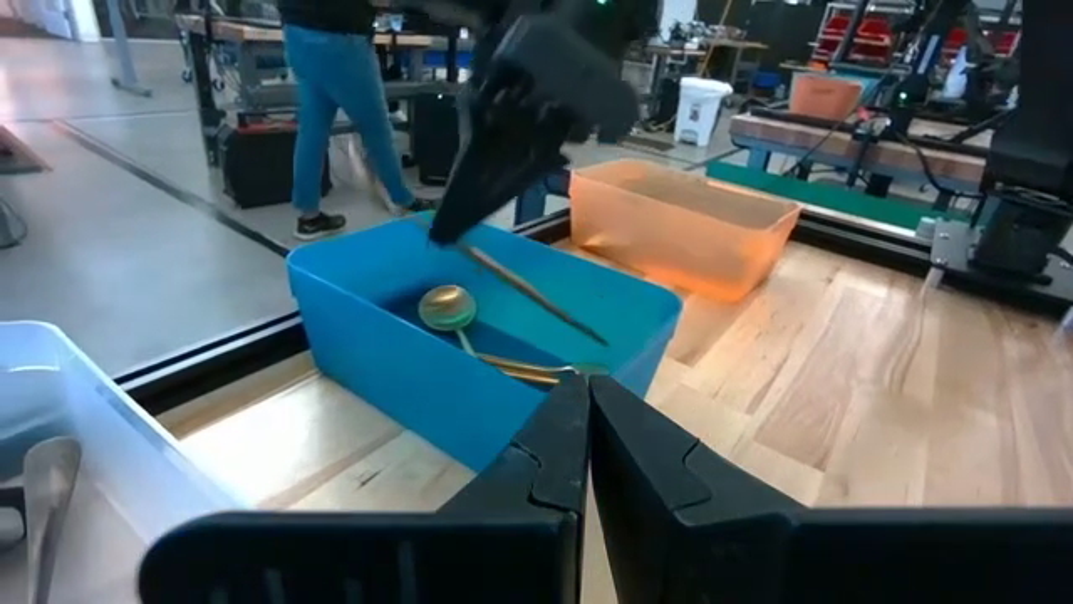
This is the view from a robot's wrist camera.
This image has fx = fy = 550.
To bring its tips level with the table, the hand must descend 12.2cm.
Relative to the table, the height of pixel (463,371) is 5.6cm.
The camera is 18.9cm above the table.
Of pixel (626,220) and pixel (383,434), pixel (626,220) is higher.
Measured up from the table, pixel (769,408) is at 0.0cm.
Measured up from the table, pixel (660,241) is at 3.4cm.
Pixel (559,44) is 18.3cm above the table.
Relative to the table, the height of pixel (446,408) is 2.9cm.
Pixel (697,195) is 4.9cm above the table.
